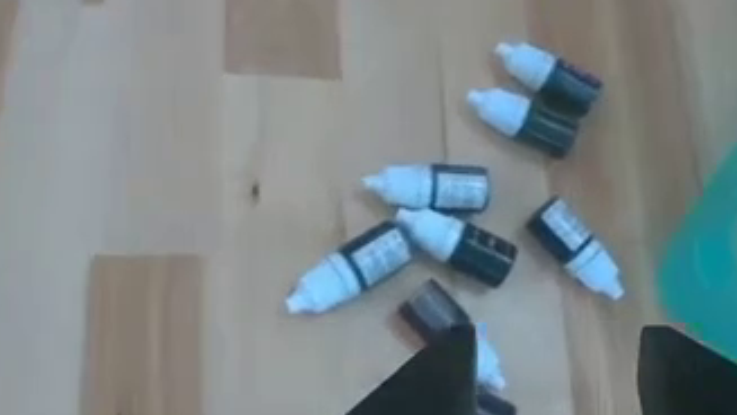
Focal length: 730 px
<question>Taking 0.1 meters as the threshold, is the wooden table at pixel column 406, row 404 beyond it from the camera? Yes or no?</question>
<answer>no</answer>
